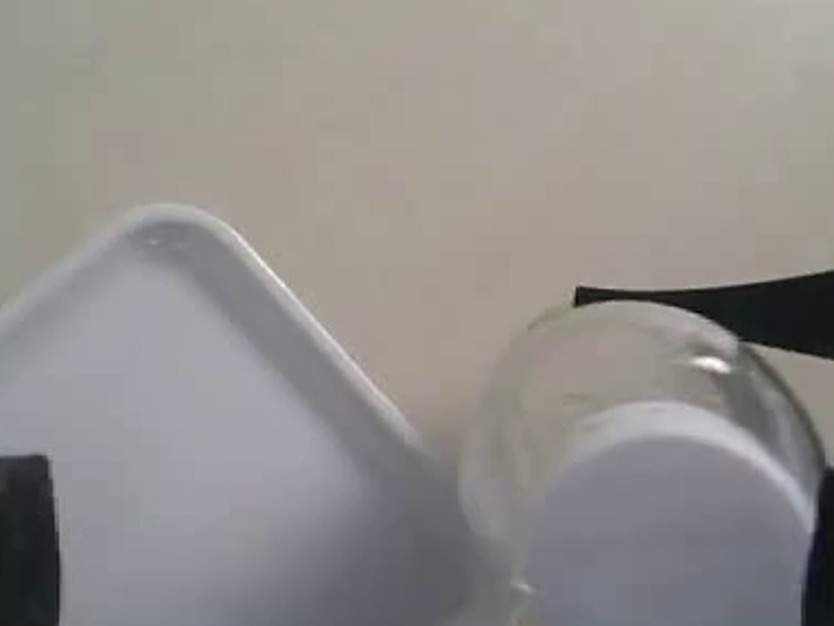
Are my finger tips less than 0.63 metres off from the tray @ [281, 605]?
=> Yep
How far must the arm move sideways so the gripper is aligned with the bottle, in metres? Round it. Answer in a sentence.
=> Centering the tool tip on the bottle calls for a sideways translation of 0.03 metres to the right.
how far till the fingertips are even with the bottle
Use metres. Round it. Answer in a sentence.
=> Measured along the approach axis, the fingertips are short of the bottle by 0.03 metres.
